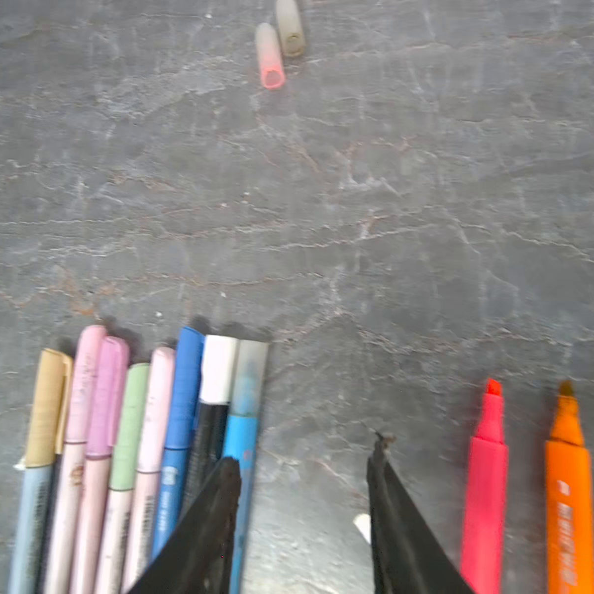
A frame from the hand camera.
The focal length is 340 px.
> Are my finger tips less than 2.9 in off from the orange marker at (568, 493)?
no
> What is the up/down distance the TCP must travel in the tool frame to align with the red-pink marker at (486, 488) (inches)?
down 2.0
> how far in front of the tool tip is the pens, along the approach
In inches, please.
2.2
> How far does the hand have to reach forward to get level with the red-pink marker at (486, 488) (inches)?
1.3
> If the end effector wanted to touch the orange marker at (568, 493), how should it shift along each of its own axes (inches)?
right 4.5, down 1.8, forward 1.1
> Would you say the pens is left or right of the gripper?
left
